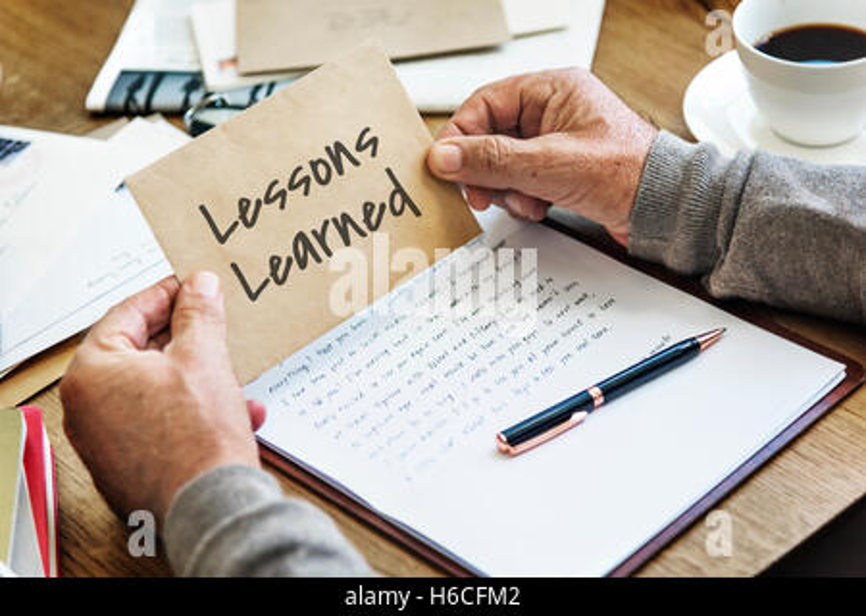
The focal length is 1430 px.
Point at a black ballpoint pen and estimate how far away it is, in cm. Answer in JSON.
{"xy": [599, 395], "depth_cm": 72.2}
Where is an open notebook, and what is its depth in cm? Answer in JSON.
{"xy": [489, 380], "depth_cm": 74.3}
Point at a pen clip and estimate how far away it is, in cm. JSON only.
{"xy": [539, 437], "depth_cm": 71.1}
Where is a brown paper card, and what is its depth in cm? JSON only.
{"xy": [274, 210], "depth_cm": 75.2}
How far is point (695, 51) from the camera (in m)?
0.962
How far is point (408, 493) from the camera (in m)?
0.697
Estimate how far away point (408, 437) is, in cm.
72.0
